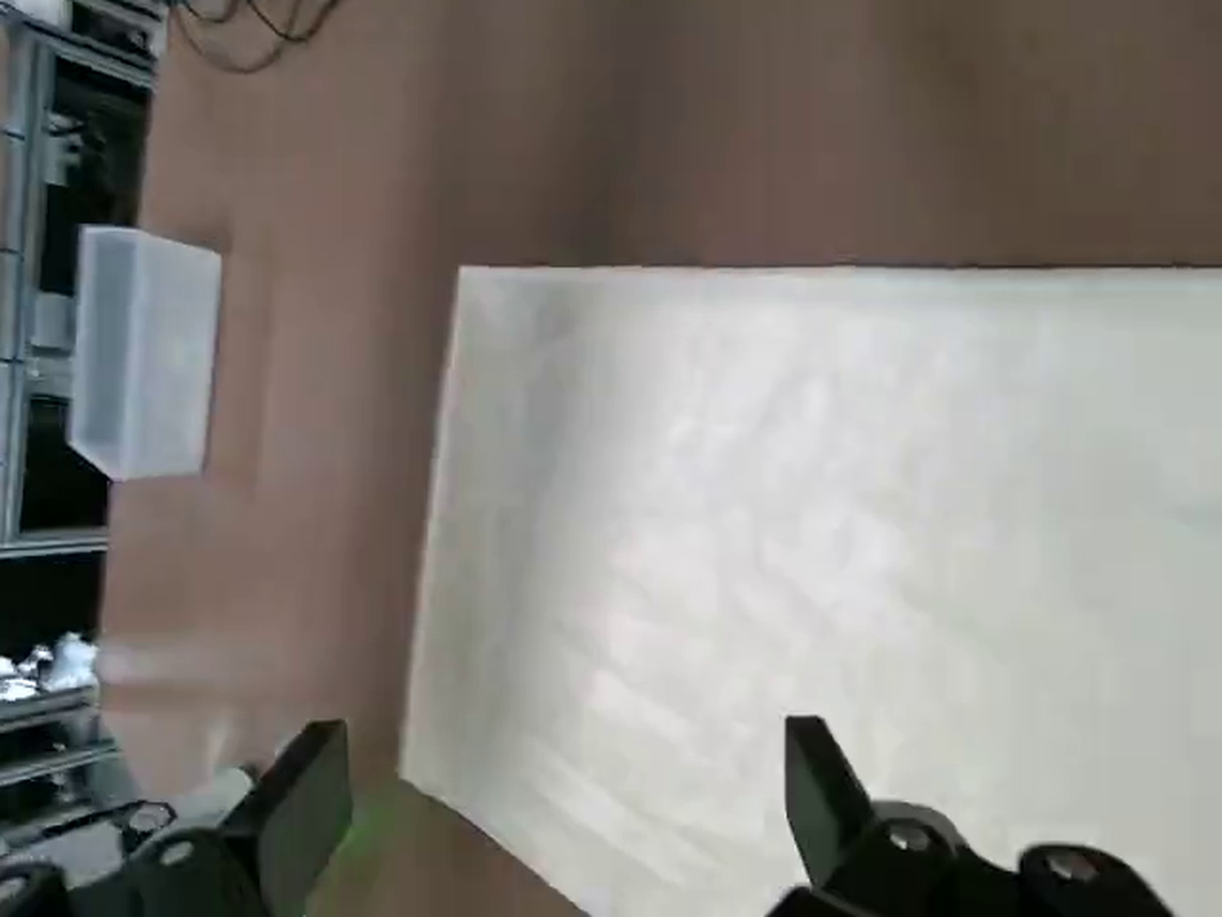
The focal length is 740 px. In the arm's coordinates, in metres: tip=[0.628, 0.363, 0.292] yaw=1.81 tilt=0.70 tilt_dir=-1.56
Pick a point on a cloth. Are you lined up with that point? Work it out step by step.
Cloth: pixel (821, 554)
Spot straight below the gripper: (953, 579)
Offset right in the picture ≈ -0.070 m
Offset up in the picture ≈ 0.009 m
Picture right, in the arm's axes = (cos(yaw), sin(yaw)) = (cos(1.81), sin(1.81)) = (-0.237, 0.972)
Picture up, in the arm's axes = (-sin(yaw), cos(yaw)) = (-0.972, -0.237)
Move = offset right × picture right + offset up × picture up = -0.070 × (-0.237, 0.972) + 0.009 × (-0.972, -0.237) = (0.008, -0.070) m
Target = tip + move = (0.628, 0.363) + (0.008, -0.070) = (0.636, 0.293) m
Distance to move = √(0.008² + (-0.070)²) = 0.070 m
Lined up (within 0.02 m)? 0.070 ≥ 0.02, so no
